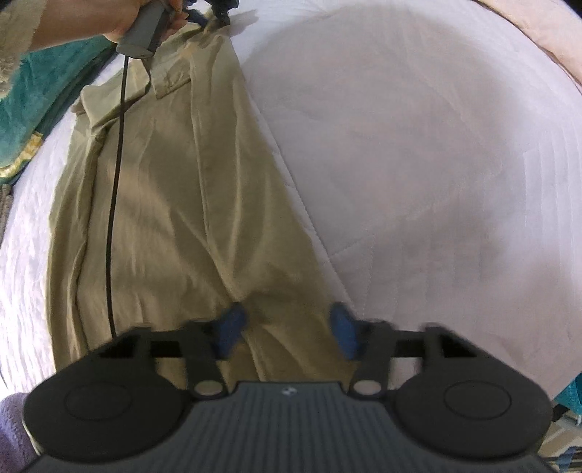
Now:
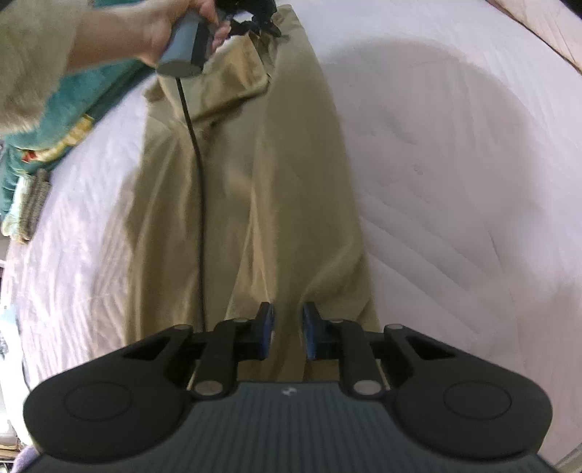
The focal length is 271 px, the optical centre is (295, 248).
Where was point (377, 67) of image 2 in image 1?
[235, 44]
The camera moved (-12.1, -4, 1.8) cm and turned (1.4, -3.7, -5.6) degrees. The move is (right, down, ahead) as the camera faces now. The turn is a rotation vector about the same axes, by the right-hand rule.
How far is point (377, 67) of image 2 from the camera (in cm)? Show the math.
In image 1: (235, 44)
Lens distortion: too large to triangulate
Estimated depth ≈ 24.2 cm
